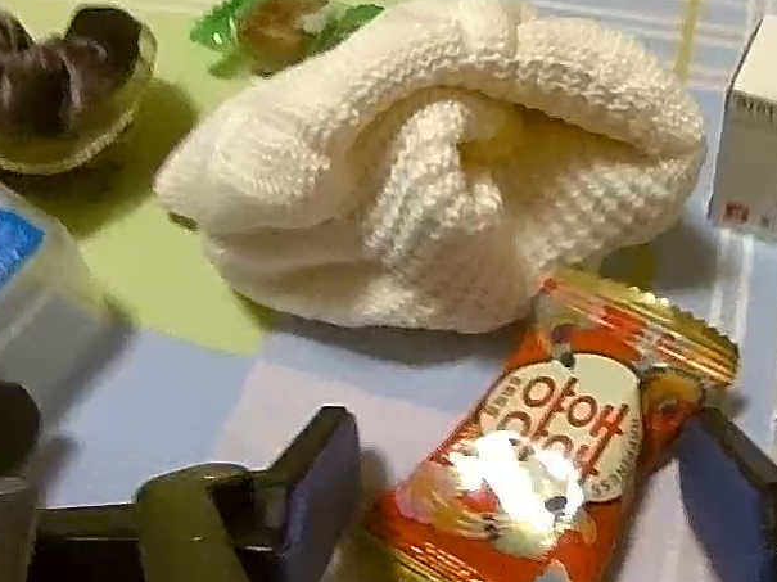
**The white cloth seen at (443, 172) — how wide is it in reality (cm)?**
5.8

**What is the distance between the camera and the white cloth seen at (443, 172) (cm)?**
15.2

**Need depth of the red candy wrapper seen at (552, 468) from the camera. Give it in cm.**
14.8

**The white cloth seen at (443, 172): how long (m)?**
0.089

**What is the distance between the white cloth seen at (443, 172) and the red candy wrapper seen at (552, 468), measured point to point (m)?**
0.050

